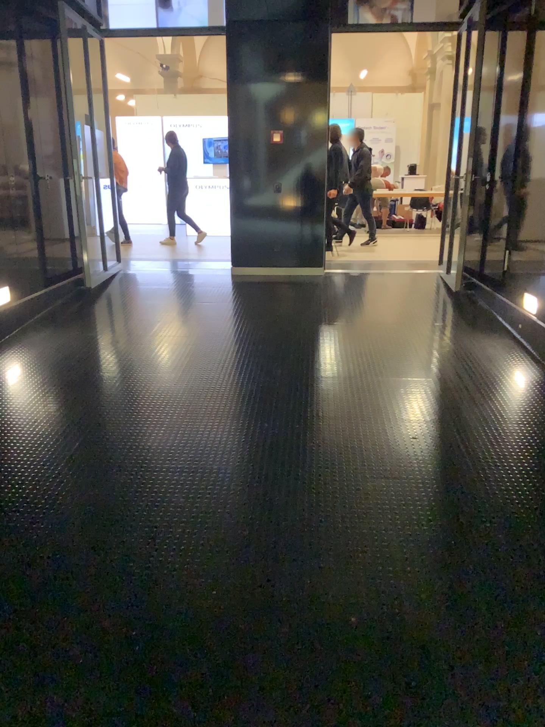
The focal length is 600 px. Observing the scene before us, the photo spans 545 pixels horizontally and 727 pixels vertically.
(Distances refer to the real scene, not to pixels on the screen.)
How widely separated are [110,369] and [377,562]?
8.19ft

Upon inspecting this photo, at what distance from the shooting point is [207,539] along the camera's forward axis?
7.86ft

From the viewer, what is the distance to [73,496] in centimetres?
267

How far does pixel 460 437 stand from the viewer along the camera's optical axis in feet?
10.4

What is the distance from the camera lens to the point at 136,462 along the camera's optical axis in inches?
116

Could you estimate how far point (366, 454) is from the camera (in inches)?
119

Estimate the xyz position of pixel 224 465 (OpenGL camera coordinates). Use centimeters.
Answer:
(-24, -51, -293)

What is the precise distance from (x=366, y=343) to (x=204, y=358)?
1214 mm

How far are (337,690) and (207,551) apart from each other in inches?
30.2

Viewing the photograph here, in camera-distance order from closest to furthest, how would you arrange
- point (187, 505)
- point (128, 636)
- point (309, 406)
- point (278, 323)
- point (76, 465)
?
point (128, 636)
point (187, 505)
point (76, 465)
point (309, 406)
point (278, 323)

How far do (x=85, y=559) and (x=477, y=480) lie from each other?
1736 millimetres

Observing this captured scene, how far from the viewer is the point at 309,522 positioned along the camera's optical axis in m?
2.50

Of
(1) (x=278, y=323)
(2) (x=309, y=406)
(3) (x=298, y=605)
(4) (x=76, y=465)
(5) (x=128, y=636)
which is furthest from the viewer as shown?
(1) (x=278, y=323)

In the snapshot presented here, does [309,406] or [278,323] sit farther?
[278,323]

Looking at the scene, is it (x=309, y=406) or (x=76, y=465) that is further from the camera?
(x=309, y=406)

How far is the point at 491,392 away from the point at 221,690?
257 centimetres

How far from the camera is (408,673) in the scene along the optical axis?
5.88ft

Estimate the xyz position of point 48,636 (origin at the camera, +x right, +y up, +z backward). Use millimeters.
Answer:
(-722, -880, -1935)

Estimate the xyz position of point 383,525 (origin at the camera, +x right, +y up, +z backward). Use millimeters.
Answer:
(449, -672, -2477)

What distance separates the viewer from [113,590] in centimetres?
213

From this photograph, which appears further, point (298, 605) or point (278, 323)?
point (278, 323)

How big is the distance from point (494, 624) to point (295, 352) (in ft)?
8.68

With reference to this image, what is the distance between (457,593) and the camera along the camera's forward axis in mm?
2096
